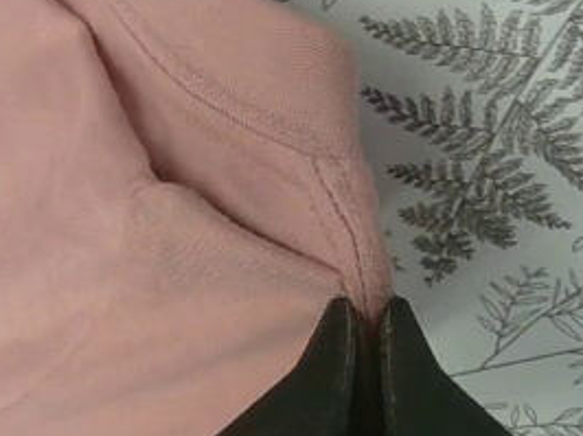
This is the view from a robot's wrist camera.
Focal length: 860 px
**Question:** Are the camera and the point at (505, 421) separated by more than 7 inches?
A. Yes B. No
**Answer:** A.

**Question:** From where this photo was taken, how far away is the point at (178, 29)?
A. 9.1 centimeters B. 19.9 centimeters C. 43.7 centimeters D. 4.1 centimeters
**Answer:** B.

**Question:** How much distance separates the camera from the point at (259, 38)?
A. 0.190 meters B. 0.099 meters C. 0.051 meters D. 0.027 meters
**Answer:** A.

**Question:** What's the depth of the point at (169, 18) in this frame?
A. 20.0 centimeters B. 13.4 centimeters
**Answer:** A.

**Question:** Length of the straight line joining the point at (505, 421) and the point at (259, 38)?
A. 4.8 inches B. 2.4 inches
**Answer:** A.

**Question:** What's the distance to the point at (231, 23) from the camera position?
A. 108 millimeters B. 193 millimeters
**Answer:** B.

